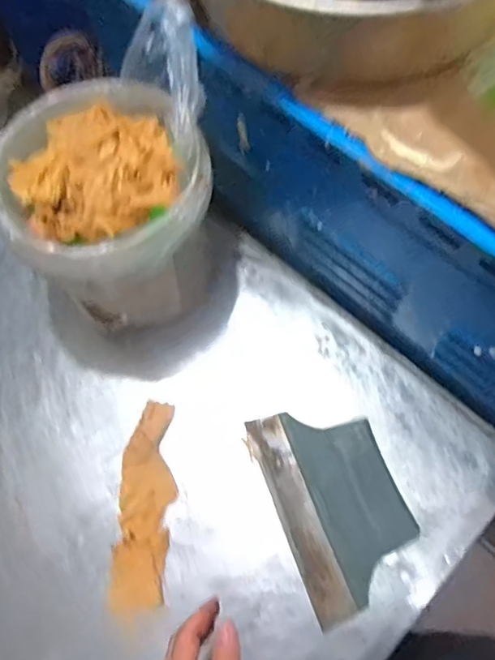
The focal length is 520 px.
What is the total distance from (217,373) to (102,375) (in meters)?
0.132

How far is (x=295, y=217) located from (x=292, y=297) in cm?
10.0

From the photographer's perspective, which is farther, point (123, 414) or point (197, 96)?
point (123, 414)

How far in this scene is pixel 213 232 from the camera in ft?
2.246

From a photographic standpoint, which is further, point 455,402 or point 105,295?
point 455,402

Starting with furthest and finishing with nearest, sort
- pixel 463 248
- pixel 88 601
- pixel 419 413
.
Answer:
pixel 419 413 > pixel 88 601 > pixel 463 248

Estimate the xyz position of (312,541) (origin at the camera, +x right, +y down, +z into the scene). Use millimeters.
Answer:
(65, 211, 524)

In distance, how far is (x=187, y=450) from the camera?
566 mm

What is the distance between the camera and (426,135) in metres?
0.416

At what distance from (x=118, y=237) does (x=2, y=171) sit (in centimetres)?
12.8

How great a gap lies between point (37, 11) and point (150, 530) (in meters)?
0.658

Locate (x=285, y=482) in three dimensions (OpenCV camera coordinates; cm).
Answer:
(3.9, 15.9, 54.7)

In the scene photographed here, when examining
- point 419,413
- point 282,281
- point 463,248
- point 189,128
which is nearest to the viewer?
point 463,248

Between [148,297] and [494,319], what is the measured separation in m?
0.323

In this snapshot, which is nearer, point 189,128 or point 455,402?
point 189,128

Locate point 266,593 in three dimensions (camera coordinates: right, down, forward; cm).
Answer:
(1.9, 25.7, 51.1)

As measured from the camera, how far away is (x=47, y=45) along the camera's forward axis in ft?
2.363

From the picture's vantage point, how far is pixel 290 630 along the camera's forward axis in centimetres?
49.5

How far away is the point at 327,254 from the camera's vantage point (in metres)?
0.576

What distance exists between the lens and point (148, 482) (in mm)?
553

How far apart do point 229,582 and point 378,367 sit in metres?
0.277

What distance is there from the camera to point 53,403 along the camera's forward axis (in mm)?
596

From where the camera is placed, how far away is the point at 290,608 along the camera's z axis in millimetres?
504
